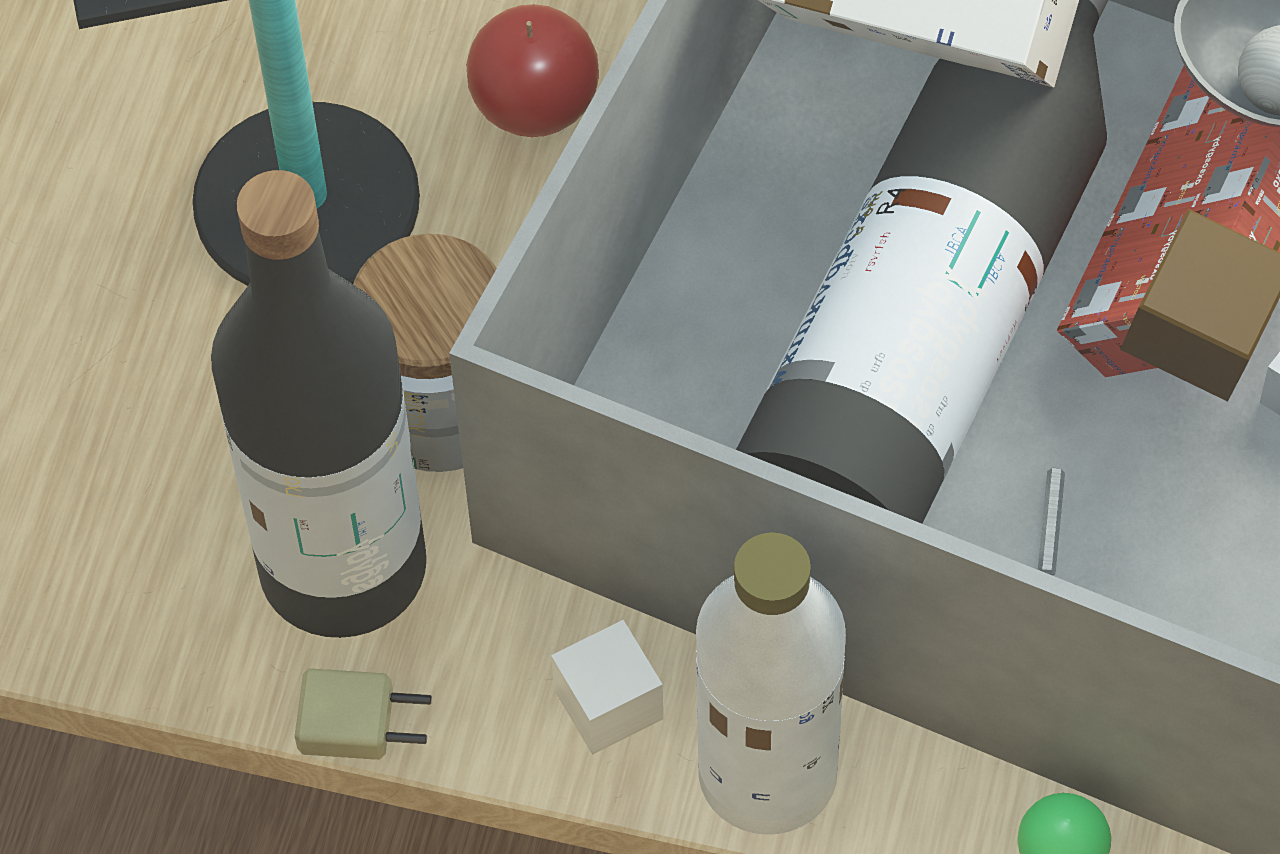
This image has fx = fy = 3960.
Prompt: How much distance separates the camera from the block at x=607, y=687? Answer in a sentence.
Response: The camera is separated from the block at x=607, y=687 by 1.71 metres.

Prompt: Find the distance between the bottle at x=769, y=690 and the camera. Answer in a sentence.
Response: The estimated depth of the bottle at x=769, y=690 from the camera is 1.59 metres.

Prompt: How far apart, point to point, are the bottle at x=769, y=690 and the block at x=607, y=687? Answer in a sentence.
Response: The direct distance between the bottle at x=769, y=690 and the block at x=607, y=687 works out to 0.14 metres.

Prompt: Could you check if the spot at pixel x=522, y=38 is closer to the camera than 0.8 metres?
Response: No

